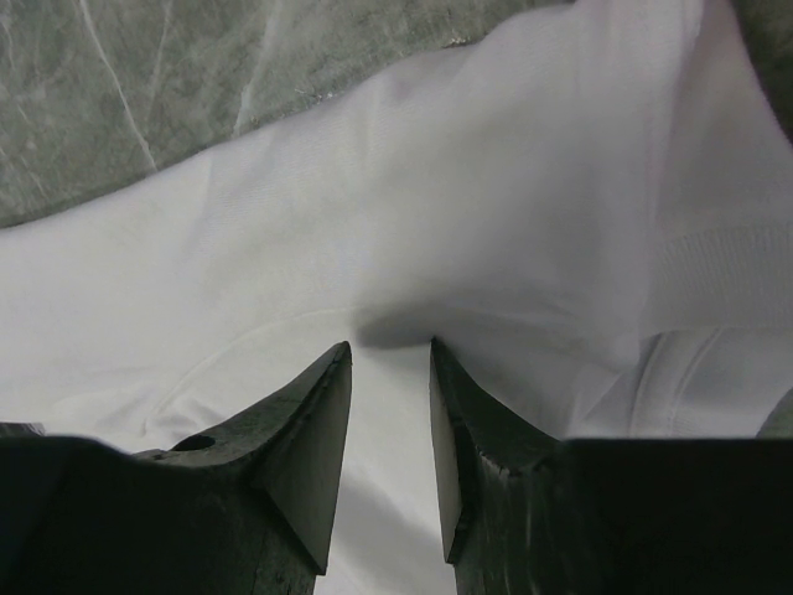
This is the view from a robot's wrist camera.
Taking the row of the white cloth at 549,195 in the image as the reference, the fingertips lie below it.
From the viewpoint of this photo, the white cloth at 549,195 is 11 cm away.
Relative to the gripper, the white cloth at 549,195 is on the right.
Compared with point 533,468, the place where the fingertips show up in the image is higher.
